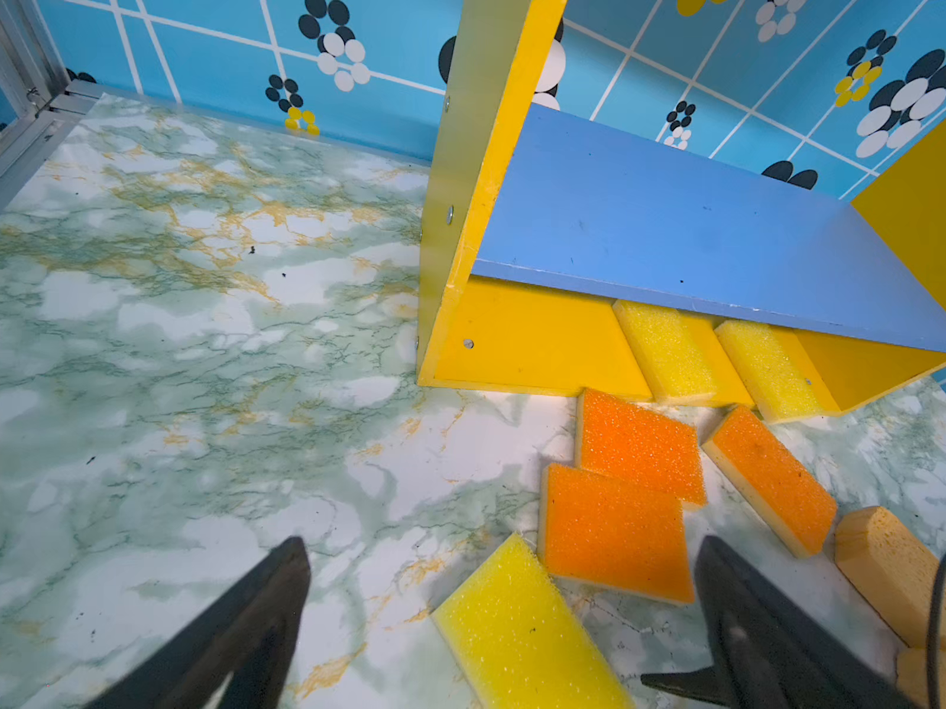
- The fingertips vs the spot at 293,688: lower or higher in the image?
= higher
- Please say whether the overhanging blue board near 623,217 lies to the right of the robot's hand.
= yep
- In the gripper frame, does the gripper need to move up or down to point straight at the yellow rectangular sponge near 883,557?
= down
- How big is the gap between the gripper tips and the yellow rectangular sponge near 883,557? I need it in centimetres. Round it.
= 44
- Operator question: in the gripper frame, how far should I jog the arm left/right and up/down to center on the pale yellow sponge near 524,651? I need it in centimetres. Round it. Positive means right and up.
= [2, -18]
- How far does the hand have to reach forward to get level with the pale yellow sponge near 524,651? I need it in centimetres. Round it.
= 7
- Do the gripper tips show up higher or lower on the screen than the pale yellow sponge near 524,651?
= higher
